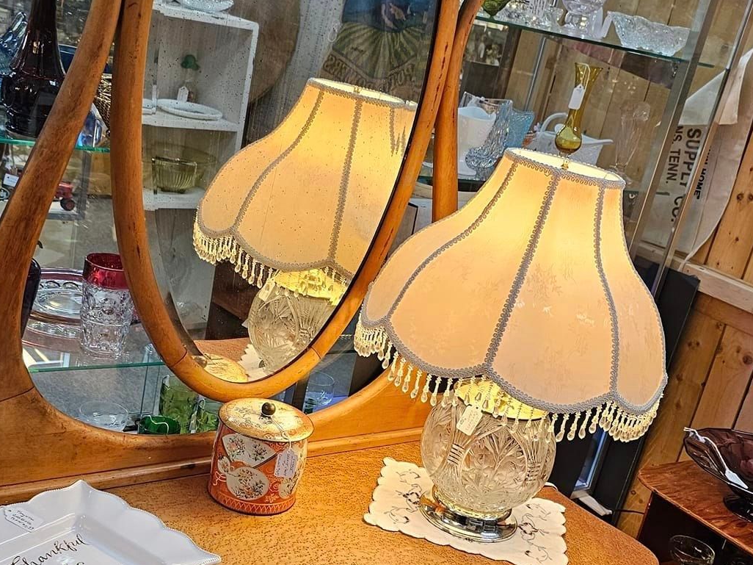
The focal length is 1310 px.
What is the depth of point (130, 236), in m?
1.53
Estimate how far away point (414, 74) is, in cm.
171.6
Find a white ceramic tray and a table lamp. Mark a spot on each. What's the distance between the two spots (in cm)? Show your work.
White ceramic tray: at (70, 559), depth ≈ 145.1 cm
Table lamp: at (517, 333), depth ≈ 155.9 cm
Difference across the image ≈ 56.9 cm
Depth difference = 155.9 - 145.1 = 10.8 cm
Total distance = √(difference across the image² + depth difference²) = √(56.9² + 10.8²) = 57.9 cm
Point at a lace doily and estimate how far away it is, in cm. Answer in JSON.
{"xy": [510, 550], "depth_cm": 173.9}
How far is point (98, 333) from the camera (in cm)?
164.7
